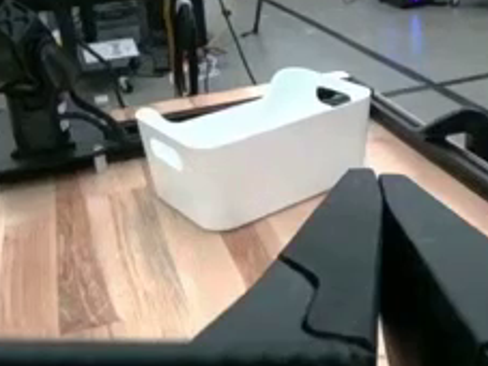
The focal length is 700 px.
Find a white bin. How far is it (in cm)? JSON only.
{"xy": [239, 162], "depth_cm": 57.2}
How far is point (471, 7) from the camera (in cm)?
506.7
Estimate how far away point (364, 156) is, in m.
0.671
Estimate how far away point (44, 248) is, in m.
0.582
